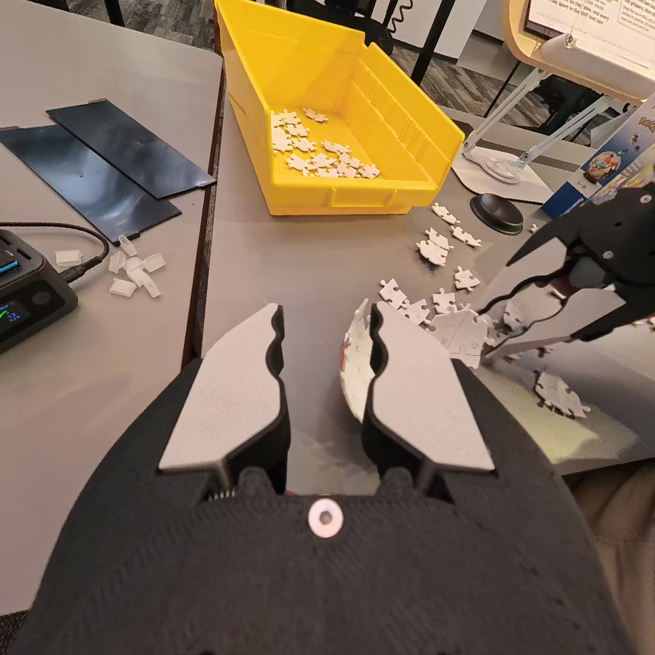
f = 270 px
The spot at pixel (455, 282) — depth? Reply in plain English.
It's roughly 32.1 cm from the lens.
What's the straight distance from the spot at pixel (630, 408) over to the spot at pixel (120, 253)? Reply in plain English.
Looks like 52.0 cm.
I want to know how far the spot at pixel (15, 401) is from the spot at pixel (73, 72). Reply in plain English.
It comes to 45.7 cm.
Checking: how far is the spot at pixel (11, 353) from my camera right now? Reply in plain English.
Its depth is about 18.6 cm.
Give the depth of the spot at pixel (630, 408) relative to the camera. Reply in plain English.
28.8 cm or so.
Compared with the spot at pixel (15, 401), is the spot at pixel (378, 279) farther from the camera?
Yes.
